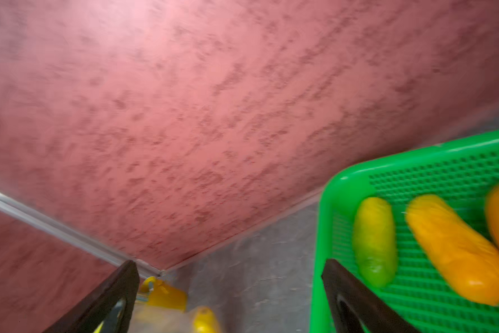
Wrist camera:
1. Should you shift left or right to be lined up with the green mango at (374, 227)? Reply in plain English.
Measured against the claw, the green mango lies right.
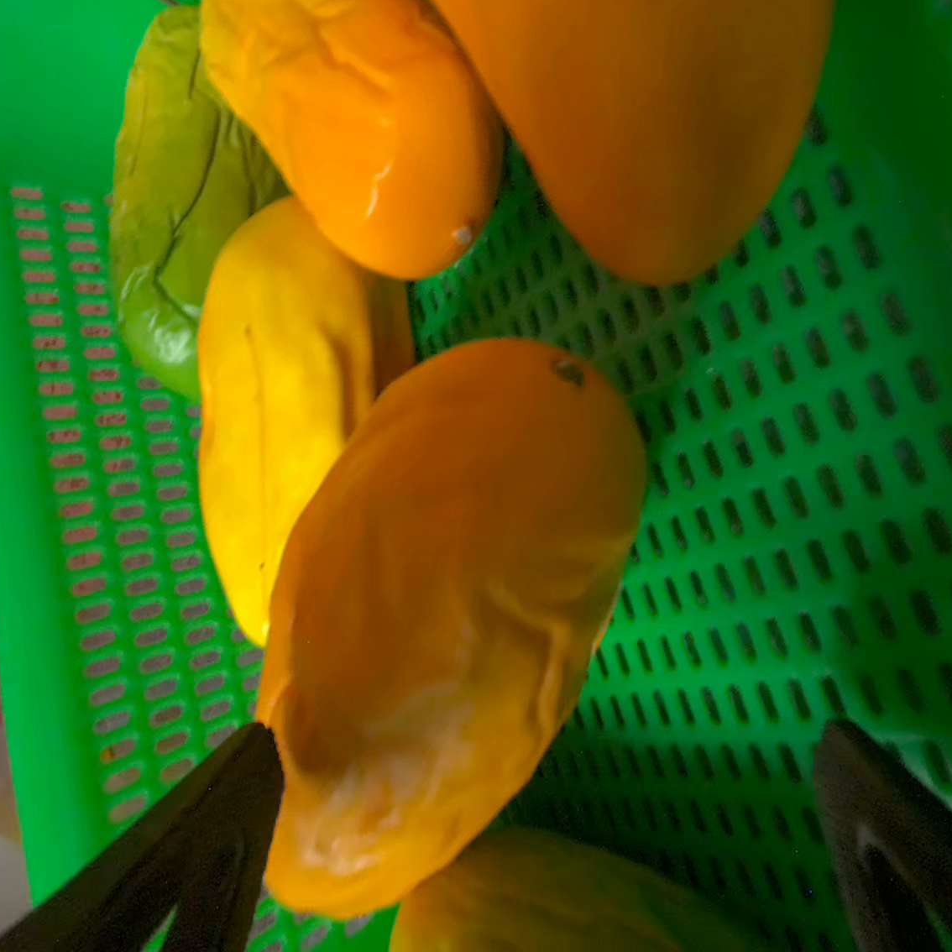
2. Should you shift left or right to be lined up with the green mango at (196, 173)? Reply in plain English.
Measured against the claw, the green mango at (196, 173) lies left.
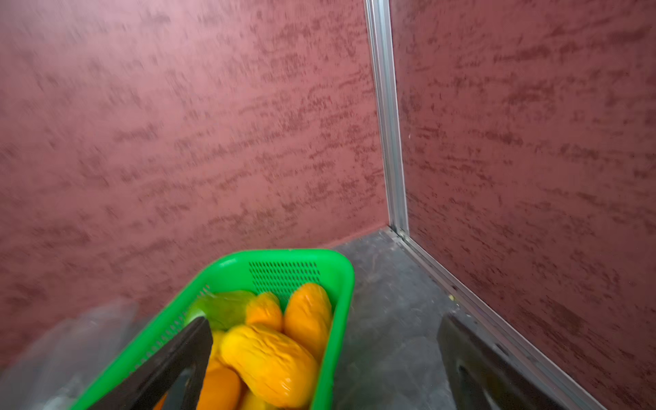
3. Should you shift left or right to be lined up with the green basket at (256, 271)? Reply in plain English.
Measured against the claw, the green basket lies left.
